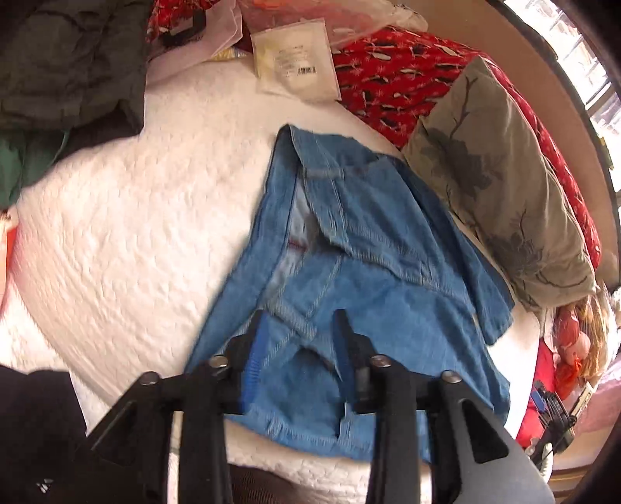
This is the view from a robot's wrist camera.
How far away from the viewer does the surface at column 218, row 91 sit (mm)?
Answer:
327 mm from the camera.
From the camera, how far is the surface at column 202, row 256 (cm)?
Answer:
23.2 cm, roughly.
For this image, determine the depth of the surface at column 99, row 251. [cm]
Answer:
19.5 cm.
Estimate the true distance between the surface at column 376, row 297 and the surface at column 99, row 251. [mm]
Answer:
That's roughly 320 mm.
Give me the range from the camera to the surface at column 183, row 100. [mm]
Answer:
About 298 mm from the camera.
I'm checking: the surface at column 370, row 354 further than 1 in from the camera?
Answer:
yes
